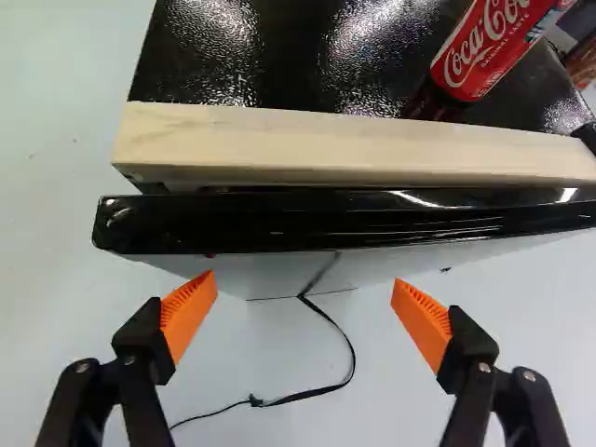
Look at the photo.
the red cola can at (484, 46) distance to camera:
15.7 centimetres.
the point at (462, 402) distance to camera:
8.9 centimetres.
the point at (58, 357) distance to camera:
69.5 centimetres.
